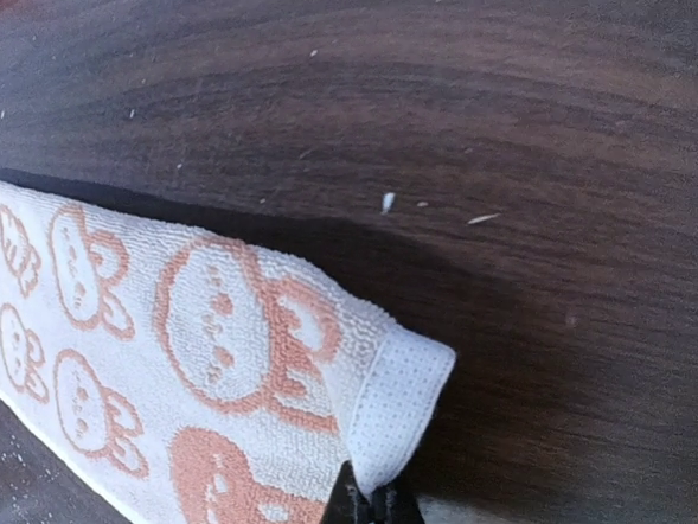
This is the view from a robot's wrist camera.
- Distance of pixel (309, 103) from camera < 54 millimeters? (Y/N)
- N
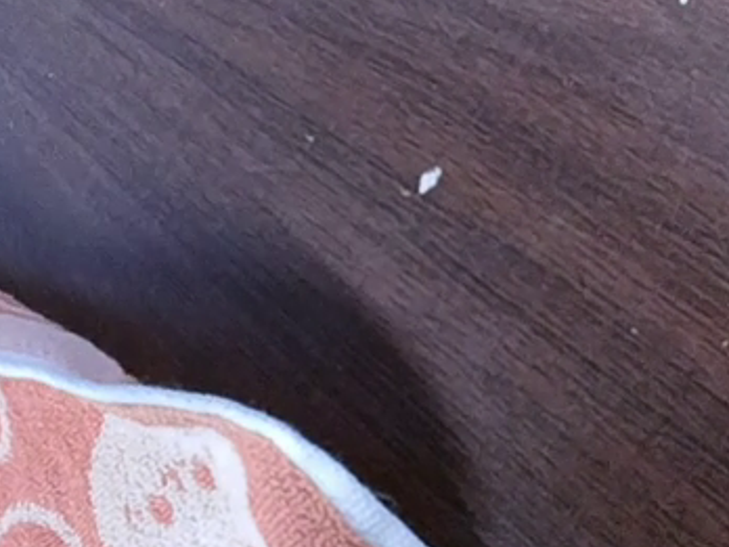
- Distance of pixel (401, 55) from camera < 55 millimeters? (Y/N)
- N
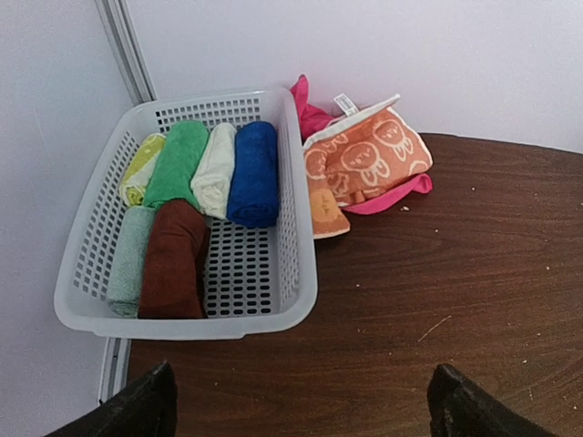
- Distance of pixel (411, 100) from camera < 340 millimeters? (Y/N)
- N
